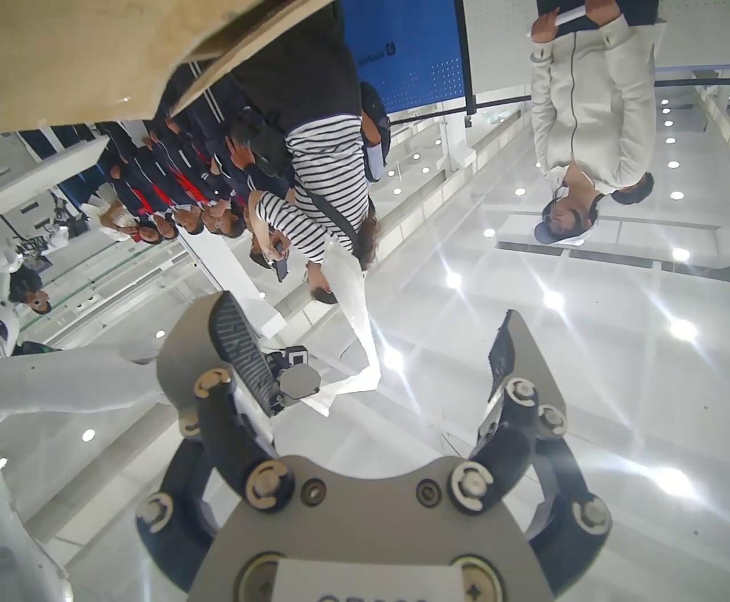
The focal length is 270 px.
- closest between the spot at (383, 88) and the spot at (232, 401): The spot at (232, 401)
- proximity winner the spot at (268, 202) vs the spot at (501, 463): The spot at (501, 463)
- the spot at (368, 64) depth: 2140 mm
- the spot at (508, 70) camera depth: 1677 mm
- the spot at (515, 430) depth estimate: 73 mm
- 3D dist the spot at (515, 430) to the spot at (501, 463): 10 mm
